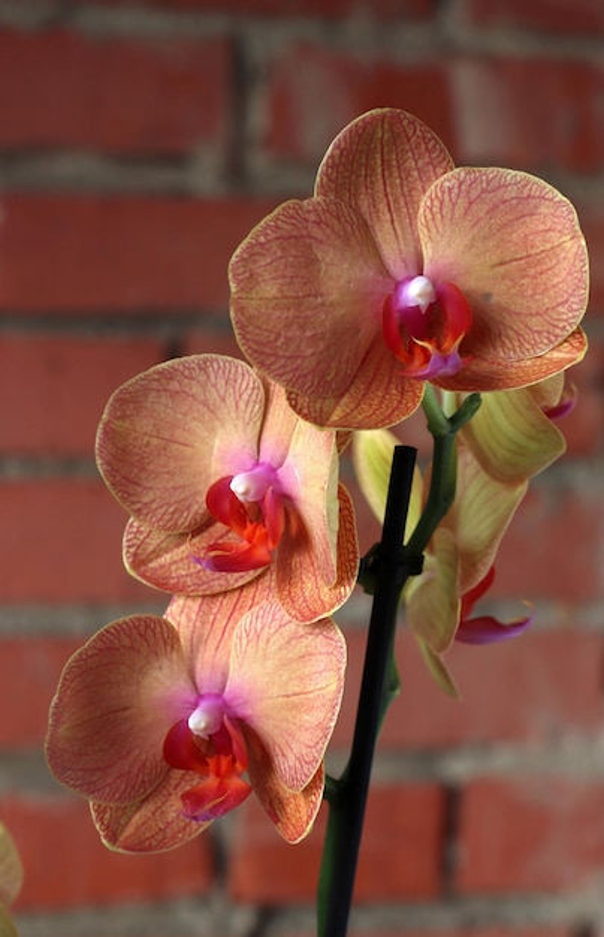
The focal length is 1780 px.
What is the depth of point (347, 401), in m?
0.432
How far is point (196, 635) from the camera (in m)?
0.479
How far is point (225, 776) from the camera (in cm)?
46.1
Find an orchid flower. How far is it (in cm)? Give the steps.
Pixel: (408, 279)
Edges: (232, 306), (585, 252)
Apparent span = sqrt((585 - 232)^2 + (306 - 252)^2) = 357 px
True span ≈ 8.8 cm
Depth = focal length * true span / apparent span = 1780 * 8.8 / 357 = 43.9 cm
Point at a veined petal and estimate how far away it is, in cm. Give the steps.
Pixel: (308, 295)
Edges: (305, 394), (310, 199)
Apparent span = sqrt((310 - 305)^2 + (394 - 199)^2) = 195 px
True span ≈ 4.8 cm
Depth = focal length * true span / apparent span = 1780 * 4.8 / 195 = 43.8 cm
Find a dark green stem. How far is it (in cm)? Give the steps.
Pixel: (380, 650)
Edges: (322, 933), (434, 394)
Apparent span = sqrt((434 - 322)^2 + (933 - 394)^2) = 551 px
True span ≈ 14.2 cm
Depth = focal length * true span / apparent span = 1780 * 14.2 / 551 = 45.9 cm
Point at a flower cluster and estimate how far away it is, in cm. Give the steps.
Pixel: (280, 493)
Edges: (112, 846), (489, 169)
Apparent span = sqrt((489 - 112)^2 + (846 - 169)^2) = 775 px
True span ≈ 19.9 cm
Depth = focal length * true span / apparent span = 1780 * 19.9 / 775 = 45.7 cm
